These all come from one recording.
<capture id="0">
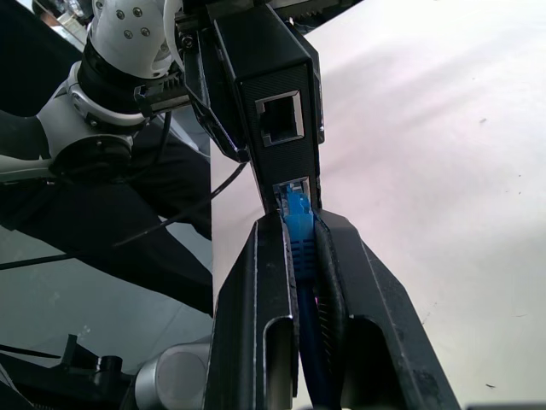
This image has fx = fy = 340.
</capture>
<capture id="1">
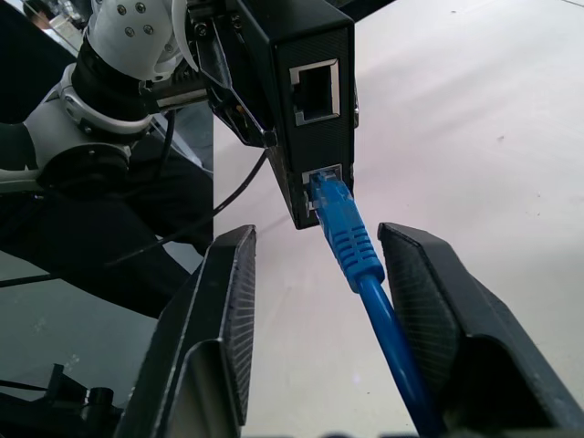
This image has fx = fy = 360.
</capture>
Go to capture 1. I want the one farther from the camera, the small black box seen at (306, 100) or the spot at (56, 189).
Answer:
The spot at (56, 189)
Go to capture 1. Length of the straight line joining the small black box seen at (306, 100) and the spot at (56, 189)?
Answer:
23.7 cm
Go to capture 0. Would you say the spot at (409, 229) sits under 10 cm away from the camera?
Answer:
No
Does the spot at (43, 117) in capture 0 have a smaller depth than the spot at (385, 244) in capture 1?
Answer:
No
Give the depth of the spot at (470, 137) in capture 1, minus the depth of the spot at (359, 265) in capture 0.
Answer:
19.1 cm
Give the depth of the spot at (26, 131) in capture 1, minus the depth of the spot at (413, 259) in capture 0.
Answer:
3.7 cm
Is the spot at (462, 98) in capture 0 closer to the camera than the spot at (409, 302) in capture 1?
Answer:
No
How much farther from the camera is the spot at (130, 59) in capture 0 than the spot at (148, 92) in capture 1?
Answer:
4.4 cm
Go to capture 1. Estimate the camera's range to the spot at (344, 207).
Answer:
10.2 cm
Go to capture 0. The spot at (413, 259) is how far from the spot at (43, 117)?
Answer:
27.5 cm
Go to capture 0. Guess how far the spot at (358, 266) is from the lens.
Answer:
6.8 cm
